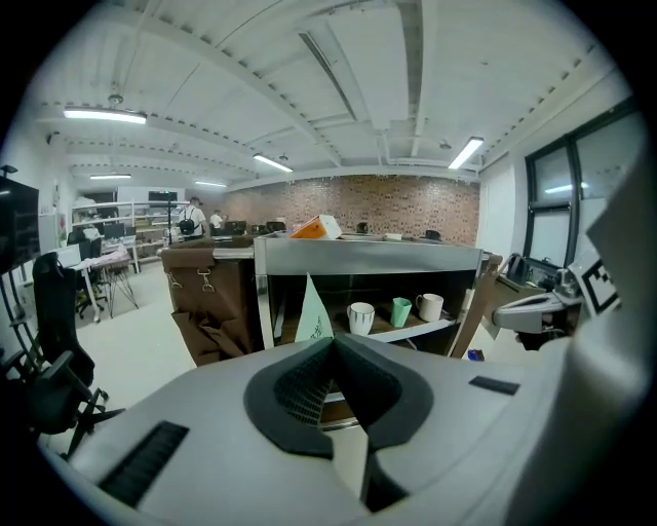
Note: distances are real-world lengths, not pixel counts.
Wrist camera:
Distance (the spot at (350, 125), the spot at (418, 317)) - 2.9 metres
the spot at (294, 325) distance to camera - 0.5 metres
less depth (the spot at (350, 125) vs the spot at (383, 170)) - the spot at (350, 125)
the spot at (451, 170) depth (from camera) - 2.7 metres
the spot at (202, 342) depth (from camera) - 0.4 metres
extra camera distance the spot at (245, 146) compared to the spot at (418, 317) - 2.1 metres
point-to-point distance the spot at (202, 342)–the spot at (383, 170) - 4.2 metres
